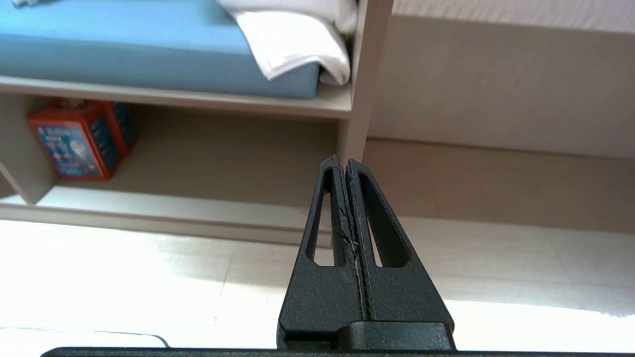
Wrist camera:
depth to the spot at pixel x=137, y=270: 32.2 inches.
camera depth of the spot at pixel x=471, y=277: 32.2 inches.
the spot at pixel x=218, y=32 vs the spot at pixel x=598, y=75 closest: The spot at pixel x=218, y=32.
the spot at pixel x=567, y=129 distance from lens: 44.3 inches.
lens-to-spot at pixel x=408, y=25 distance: 35.7 inches.
